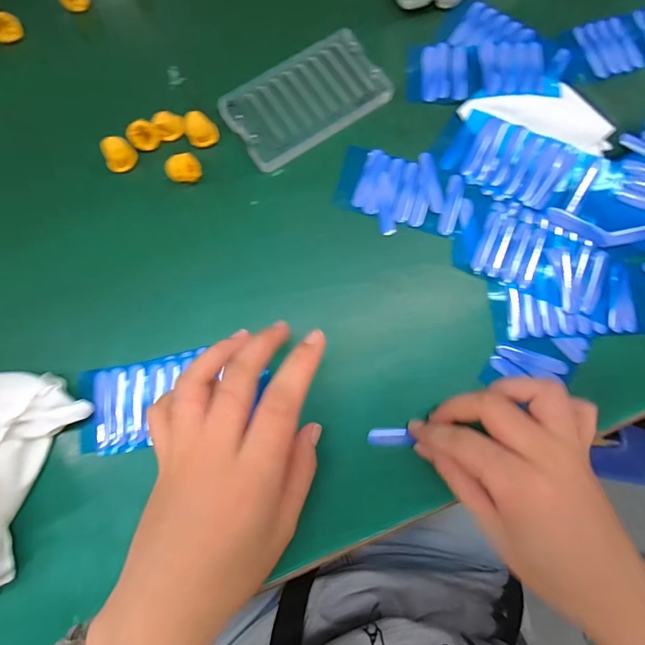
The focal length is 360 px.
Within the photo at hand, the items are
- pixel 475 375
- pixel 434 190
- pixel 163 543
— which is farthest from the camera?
pixel 434 190

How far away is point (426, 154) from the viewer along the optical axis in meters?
0.284

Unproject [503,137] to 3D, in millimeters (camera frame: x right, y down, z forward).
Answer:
(141, -145, 281)

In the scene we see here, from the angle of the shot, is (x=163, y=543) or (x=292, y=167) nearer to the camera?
(x=163, y=543)

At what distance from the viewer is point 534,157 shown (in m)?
0.276

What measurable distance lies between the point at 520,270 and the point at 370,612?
32.4cm

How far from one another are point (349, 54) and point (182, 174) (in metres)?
0.166

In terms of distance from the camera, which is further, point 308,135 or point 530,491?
point 308,135

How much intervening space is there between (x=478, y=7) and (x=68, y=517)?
507 millimetres

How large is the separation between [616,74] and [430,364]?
0.298 meters

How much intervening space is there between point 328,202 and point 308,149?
4.5 cm

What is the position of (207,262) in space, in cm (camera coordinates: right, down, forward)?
(-8.7, -4.5, 27.2)

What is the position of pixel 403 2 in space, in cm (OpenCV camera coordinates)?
(6.8, -26.6, 29.9)

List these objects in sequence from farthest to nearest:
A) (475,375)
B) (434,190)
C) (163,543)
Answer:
1. (434,190)
2. (475,375)
3. (163,543)

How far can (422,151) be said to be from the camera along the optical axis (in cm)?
28.5

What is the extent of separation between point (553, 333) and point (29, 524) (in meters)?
0.372

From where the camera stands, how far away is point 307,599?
1.155 ft

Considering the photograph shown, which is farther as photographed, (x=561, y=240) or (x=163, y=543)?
(x=561, y=240)

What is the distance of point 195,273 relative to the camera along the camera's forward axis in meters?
0.271

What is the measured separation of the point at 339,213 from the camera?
0.903 feet

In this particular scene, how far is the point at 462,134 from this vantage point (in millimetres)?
286

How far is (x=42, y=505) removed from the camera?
0.230 metres

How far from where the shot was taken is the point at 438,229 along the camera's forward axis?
0.901 feet
